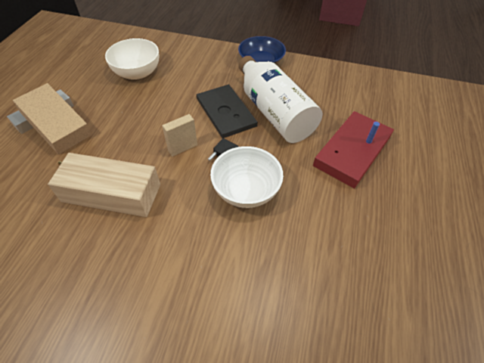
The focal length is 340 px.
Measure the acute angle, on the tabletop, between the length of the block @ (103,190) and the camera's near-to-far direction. 80 deg.
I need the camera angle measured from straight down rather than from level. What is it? 37 deg.
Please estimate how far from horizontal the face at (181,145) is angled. 90 deg.
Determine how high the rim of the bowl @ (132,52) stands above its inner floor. 34 mm.
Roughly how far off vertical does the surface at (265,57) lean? 90 deg.
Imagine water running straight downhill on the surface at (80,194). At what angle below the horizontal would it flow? 90 deg.
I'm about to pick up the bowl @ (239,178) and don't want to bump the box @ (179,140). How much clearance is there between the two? 66 mm.
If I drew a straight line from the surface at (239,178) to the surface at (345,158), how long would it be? 157 mm.
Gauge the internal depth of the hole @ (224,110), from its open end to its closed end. 4 mm.
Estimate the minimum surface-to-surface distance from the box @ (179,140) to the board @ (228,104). 41 mm.
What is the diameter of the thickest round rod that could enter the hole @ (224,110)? 23 mm.
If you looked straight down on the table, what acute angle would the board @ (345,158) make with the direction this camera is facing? 36 deg.
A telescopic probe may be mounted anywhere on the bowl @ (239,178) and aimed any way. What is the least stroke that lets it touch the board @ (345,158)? 63 mm.
